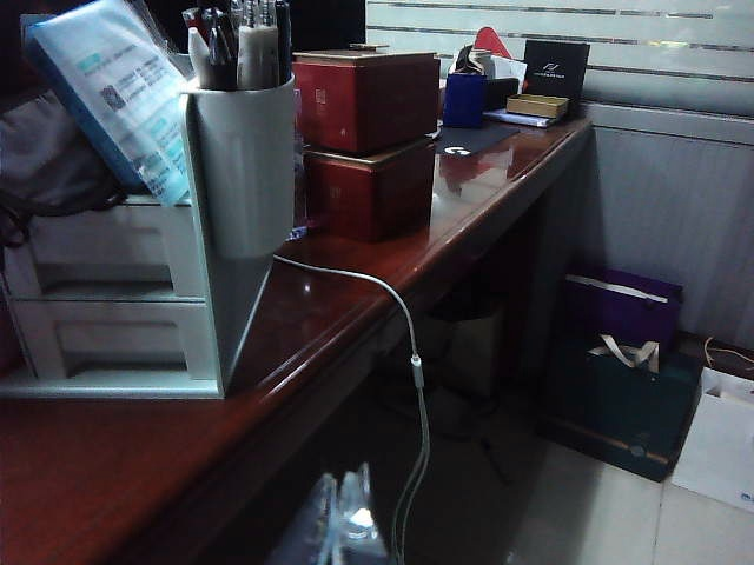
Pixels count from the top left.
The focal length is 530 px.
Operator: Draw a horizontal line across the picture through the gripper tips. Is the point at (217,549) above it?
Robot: No
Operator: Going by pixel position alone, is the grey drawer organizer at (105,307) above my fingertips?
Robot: Yes
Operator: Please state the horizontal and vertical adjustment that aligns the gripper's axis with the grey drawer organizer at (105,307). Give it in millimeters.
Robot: 163 mm left; 102 mm down
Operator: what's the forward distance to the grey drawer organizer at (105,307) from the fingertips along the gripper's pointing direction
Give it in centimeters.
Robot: Approx. 20.3 cm
